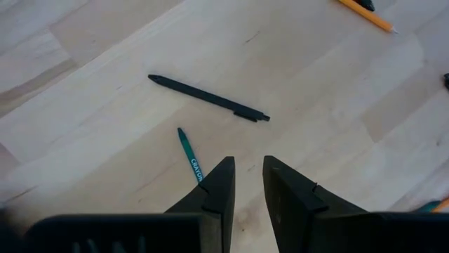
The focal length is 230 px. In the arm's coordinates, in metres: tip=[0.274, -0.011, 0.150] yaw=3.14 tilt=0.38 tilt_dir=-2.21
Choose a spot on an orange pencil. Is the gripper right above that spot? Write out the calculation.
Orange pencil: at (384, 25)
Where the gripper would land: (204, 138)
Gap right in the picture ≈ 0.232 m
Gap up in the picture ≈ 0.142 m
Picture right, in the arm's axes = (cos(yaw), sin(yaw)) = (cos(3.14), sin(3.14)) = (-1.000, 0.002)
Picture up, in the arm's axes = (-sin(yaw), cos(yaw)) = (-0.002, -1.000)
Move = gap right * picture right + gap up * picture up = 0.232 * (-1.000, 0.002) + 0.142 * (-0.002, -1.000) = (-0.232, -0.142) m
New position = tip + move = (0.274, -0.011) + (-0.232, -0.142) = (0.042, -0.153) m
Distance to move = sqrt((-0.232)^2 + (-0.142)^2) = 0.272 m
Lined up (within 0.02 m)? 0.272 >= 0.02, so no
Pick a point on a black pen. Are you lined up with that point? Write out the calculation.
Black pen: at (243, 112)
Where the gripper would land: (204, 138)
Gap right in the picture ≈ 0.045 m
Gap up in the picture ≈ 0.030 m
Picture right, in the arm's axes = (cos(yaw), sin(yaw)) = (cos(3.14), sin(3.14)) = (-1.000, 0.002)
Picture up, in the arm's axes = (-sin(yaw), cos(yaw)) = (-0.002, -1.000)
Move = gap right * picture right + gap up * picture up = 0.045 * (-1.000, 0.002) + 0.030 * (-0.002, -1.000) = (-0.045, -0.030) m
New position = tip + move = (0.274, -0.011) + (-0.045, -0.030) = (0.229, -0.041) m
Distance to move = sqrt((-0.045)^2 + (-0.030)^2) = 0.054 m
Lined up (within 0.02 m)? 0.054 >= 0.02, so no
